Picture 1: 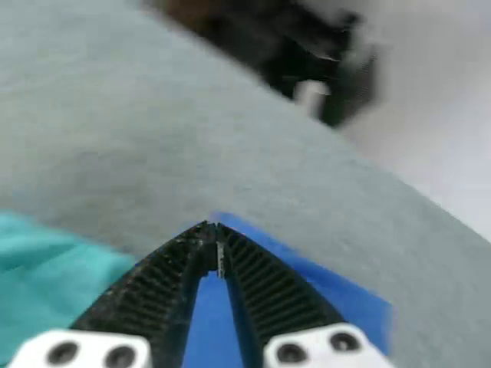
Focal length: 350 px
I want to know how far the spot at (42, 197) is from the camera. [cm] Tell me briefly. Approximately 29.9 cm.
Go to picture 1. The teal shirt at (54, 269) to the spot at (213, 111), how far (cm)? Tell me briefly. 22.3 cm
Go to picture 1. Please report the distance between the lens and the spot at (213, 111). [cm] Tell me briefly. 39.5 cm, roughly.
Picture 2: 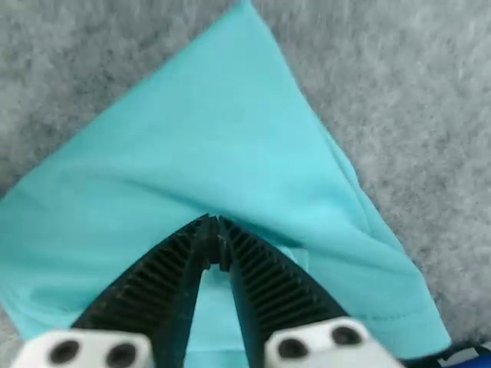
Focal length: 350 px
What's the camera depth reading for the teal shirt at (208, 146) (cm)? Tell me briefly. The teal shirt at (208, 146) sits about 13.8 cm away.
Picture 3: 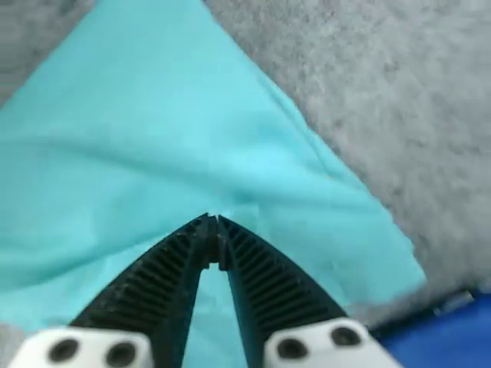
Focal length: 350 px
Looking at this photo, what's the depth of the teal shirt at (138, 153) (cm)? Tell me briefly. Roughly 14.5 cm from the viewpoint.
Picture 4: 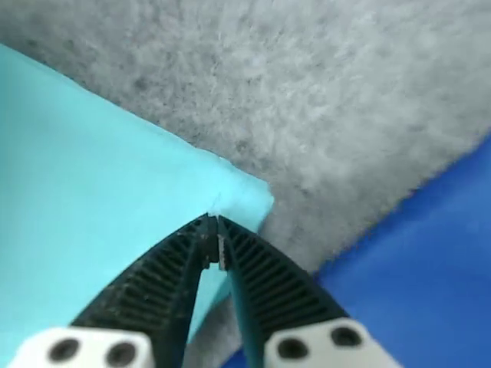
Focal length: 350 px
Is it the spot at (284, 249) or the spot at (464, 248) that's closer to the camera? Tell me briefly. It's the spot at (464, 248).
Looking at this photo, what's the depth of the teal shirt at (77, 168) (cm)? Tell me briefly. The depth is 13.5 cm.
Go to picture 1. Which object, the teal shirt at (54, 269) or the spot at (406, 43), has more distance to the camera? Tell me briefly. The spot at (406, 43).
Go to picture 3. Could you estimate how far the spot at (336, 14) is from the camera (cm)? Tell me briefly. About 14.5 cm from the camera.
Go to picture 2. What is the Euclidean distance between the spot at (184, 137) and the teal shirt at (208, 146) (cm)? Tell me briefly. Close to 1.0 cm.
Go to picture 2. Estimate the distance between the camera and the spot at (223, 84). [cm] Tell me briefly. 13.4 cm or so.
